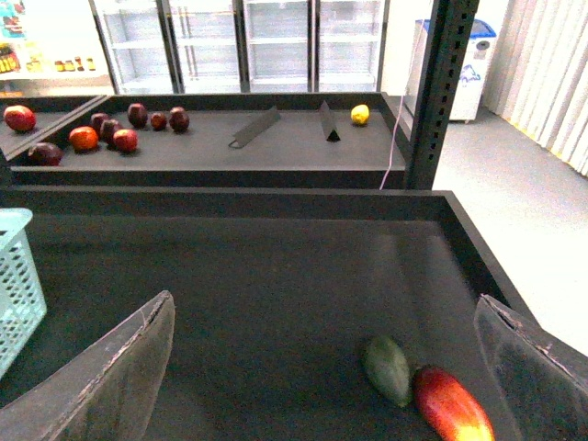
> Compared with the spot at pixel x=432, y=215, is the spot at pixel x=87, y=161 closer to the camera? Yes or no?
no
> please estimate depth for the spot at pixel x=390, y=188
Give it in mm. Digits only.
920
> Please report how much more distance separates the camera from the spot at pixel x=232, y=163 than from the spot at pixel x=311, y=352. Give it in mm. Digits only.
557
